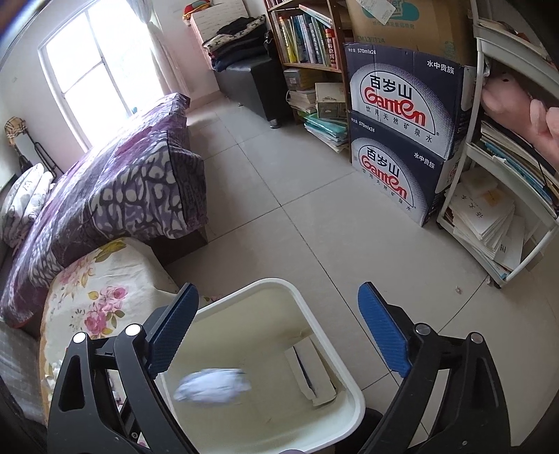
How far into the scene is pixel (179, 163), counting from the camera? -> ~0.502 m
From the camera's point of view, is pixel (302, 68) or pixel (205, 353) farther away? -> pixel (302, 68)
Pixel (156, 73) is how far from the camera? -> ~1.517 m
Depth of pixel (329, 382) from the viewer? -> ~0.341 m
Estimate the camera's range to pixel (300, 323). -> ~0.400 m
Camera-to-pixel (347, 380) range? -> ~0.176 m
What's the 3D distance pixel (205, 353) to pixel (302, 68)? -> ~1.072 m
